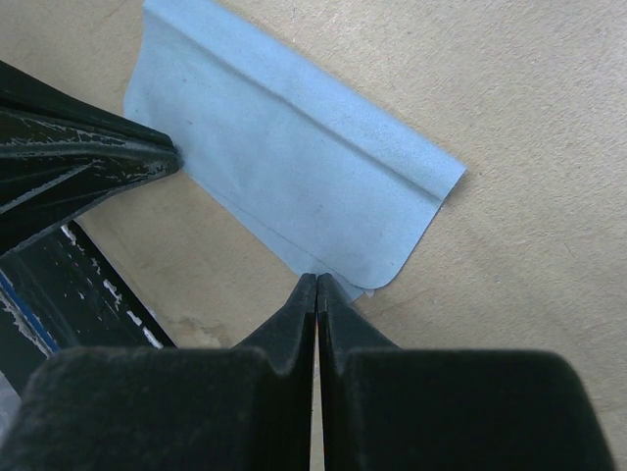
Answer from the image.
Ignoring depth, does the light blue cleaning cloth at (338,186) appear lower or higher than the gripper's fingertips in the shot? higher
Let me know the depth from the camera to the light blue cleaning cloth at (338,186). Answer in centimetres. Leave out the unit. 14.3
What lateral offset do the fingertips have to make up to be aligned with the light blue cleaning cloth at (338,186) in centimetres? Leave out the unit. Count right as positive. 0.8
